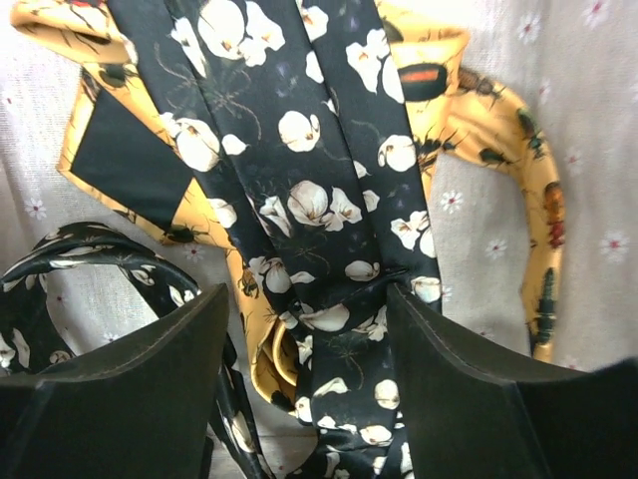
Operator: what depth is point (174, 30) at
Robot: Approximately 10.9 centimetres.
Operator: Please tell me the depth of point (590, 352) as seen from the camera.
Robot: Depth: 13.1 centimetres.
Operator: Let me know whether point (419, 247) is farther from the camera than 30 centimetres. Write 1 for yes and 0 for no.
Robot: 0
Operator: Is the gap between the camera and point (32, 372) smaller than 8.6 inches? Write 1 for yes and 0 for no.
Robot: 1
